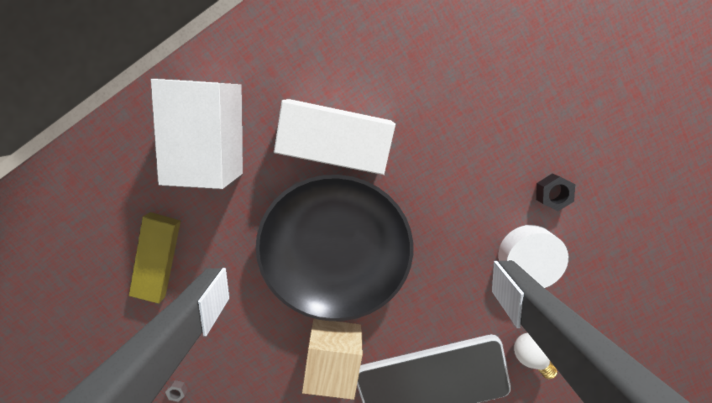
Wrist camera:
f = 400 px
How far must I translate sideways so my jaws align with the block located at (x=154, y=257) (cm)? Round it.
17cm to the left.
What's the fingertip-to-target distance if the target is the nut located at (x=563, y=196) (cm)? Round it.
About 25cm.
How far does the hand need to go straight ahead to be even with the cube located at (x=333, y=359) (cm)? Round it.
About 14cm.
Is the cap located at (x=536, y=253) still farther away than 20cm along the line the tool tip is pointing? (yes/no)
No.
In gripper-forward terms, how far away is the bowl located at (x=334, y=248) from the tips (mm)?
About 181mm.
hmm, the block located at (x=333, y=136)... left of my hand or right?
Left.
